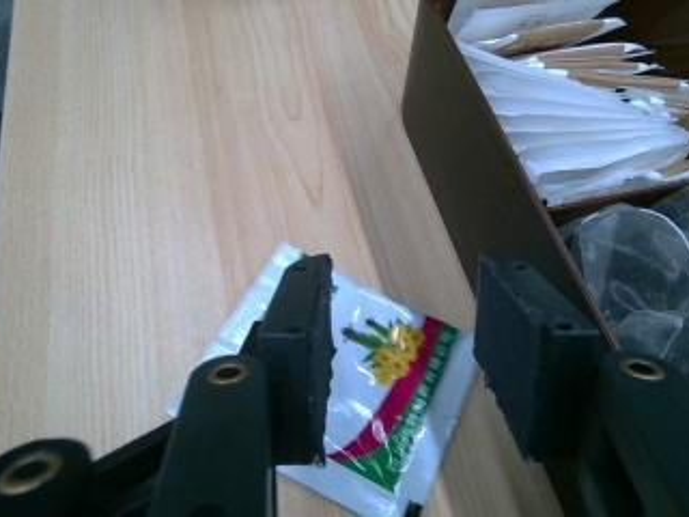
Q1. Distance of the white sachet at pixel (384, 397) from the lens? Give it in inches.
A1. 6.1

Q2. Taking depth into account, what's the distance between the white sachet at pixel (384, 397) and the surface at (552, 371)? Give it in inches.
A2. 3.6

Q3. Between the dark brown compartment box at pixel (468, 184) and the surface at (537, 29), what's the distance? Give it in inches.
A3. 3.3

